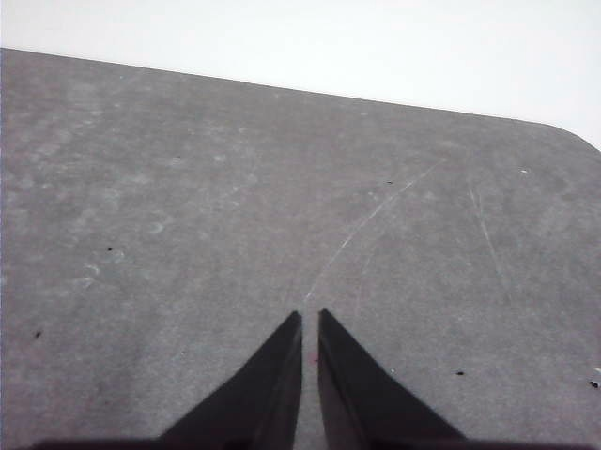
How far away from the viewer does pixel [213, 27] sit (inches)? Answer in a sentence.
Measured from the camera, pixel [213, 27] is 25.2 inches away.
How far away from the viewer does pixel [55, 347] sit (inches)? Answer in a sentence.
Measured from the camera, pixel [55, 347] is 9.2 inches away.
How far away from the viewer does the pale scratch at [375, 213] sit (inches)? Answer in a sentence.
Measured from the camera, the pale scratch at [375, 213] is 16.1 inches away.
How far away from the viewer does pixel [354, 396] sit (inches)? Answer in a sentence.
Measured from the camera, pixel [354, 396] is 3.0 inches away.
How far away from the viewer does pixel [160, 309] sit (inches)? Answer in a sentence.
Measured from the camera, pixel [160, 309] is 10.6 inches away.
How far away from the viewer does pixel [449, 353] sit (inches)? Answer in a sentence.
Measured from the camera, pixel [449, 353] is 10.9 inches away.
